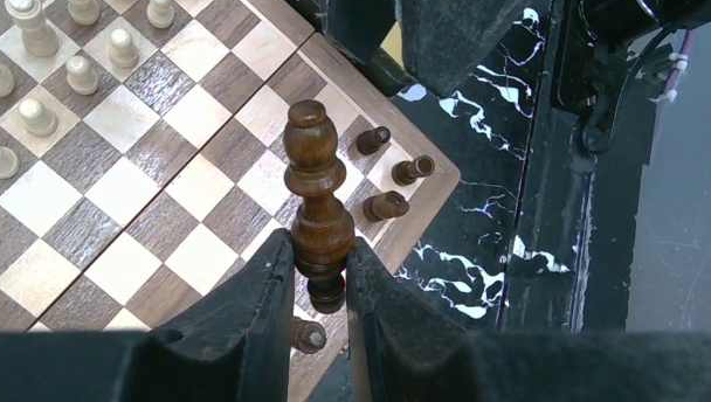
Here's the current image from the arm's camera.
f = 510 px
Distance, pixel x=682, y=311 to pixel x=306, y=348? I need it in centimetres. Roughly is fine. Looks like 37 centimetres.
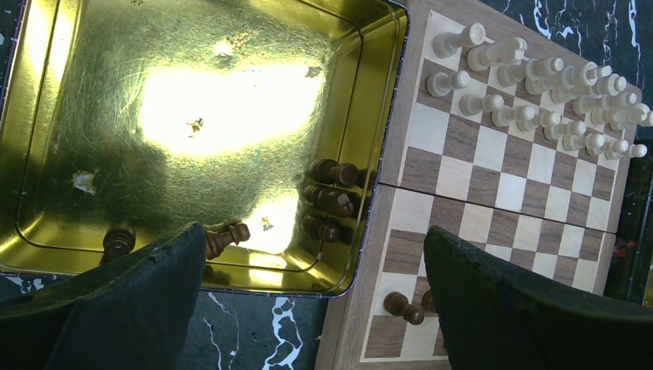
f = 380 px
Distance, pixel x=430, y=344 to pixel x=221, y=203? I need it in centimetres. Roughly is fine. Looks like 18 centimetres.
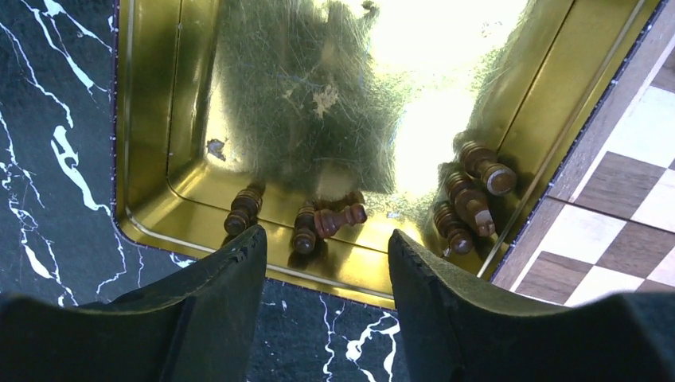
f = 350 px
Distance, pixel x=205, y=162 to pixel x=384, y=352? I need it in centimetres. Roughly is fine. Looks like 18 centimetres.
